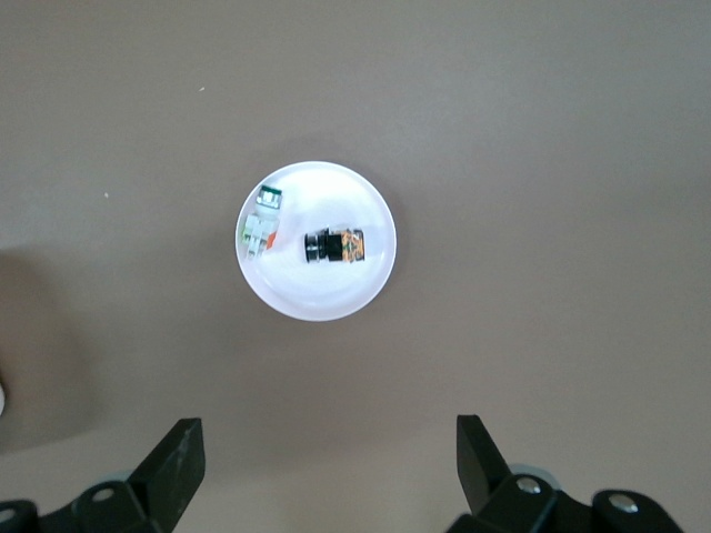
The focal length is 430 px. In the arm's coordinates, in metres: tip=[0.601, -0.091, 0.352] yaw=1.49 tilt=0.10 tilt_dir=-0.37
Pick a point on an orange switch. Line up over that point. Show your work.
Orange switch: at (333, 245)
Going straight down, the gripper lands at: (353, 260)
Gap right in the picture ~ -0.021 m
Gap up in the picture ~ 0.017 m
Picture right, in the arm's axes = (cos(yaw), sin(yaw)) = (cos(1.49), sin(1.49)) = (0.081, 0.997)
Picture up, in the arm's axes = (-sin(yaw), cos(yaw)) = (-0.997, 0.081)
Move = gap right * picture right + gap up * picture up = -0.021 * (0.081, 0.997) + 0.017 * (-0.997, 0.081) = (-0.019, -0.020) m
Target = tip + move = (0.601, -0.091) + (-0.019, -0.020) = (0.582, -0.111) m
Length of the move = sqrt((-0.019)**2 + (-0.020)**2) = 0.028 m
Lined up before the move (within 0.02 m)? 0.028 >= 0.02, so no
